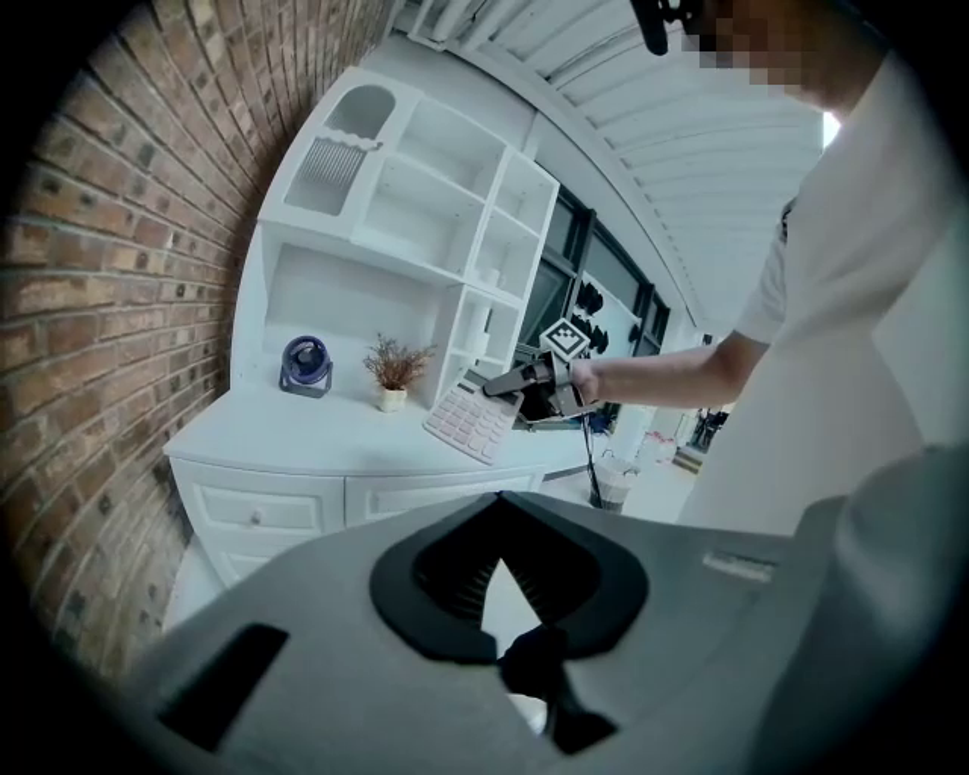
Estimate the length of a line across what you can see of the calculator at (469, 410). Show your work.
Real size ~ 11.1 cm
Edges: (444, 396), (507, 431)
Apparent size = sqrt((507 - 444)**2 + (431 - 396)**2) = 72 px
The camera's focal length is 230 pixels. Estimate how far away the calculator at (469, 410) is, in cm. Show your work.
Distance from the camera = focal length * real size / apparent size = 230 * 11.1 / 72 = 35.5 cm
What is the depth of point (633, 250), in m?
2.159
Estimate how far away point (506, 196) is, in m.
0.969
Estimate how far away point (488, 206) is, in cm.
72.4
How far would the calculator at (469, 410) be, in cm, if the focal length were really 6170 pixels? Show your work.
Distance from the camera = focal length * real size / apparent size = 6170 * 11.1 / 72 = 951.2 cm
